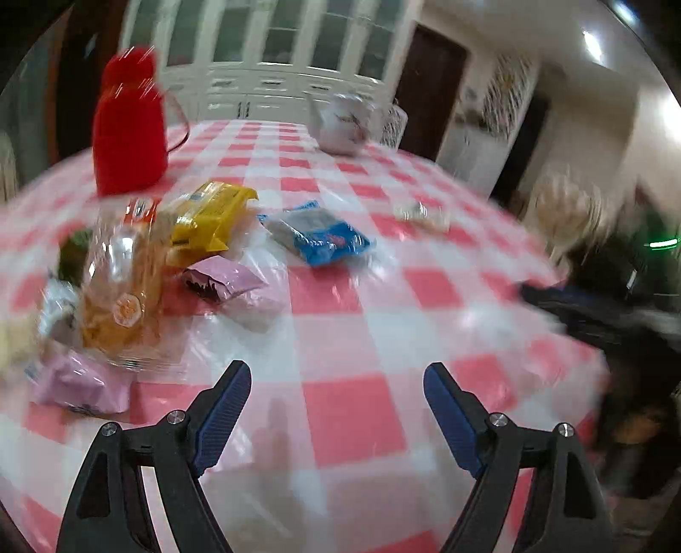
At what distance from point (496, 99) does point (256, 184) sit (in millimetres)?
3633

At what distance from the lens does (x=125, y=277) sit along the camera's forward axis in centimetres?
11.9

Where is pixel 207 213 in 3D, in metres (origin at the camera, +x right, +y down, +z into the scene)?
(-0.111, -0.069, 0.200)

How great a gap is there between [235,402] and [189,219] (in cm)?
16.3

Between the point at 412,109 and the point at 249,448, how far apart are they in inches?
139.33

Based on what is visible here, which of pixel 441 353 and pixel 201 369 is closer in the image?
pixel 201 369

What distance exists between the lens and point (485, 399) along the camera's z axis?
165 mm

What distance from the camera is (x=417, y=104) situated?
2512mm

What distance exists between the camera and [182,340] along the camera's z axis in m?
0.155

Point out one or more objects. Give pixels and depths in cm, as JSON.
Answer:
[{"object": "checked worktop", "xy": [353, 409], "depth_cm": 14.9}]

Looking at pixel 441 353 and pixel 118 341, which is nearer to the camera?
pixel 118 341

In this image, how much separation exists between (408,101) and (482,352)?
3.392 metres

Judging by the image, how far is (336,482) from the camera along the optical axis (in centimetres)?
11.4

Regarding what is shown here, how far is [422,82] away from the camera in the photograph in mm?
2304

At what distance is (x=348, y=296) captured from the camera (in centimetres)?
21.8

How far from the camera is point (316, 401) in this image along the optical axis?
14.8 cm

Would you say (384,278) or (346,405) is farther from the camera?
(384,278)

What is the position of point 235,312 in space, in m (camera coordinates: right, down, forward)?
(-0.074, 0.015, 0.182)
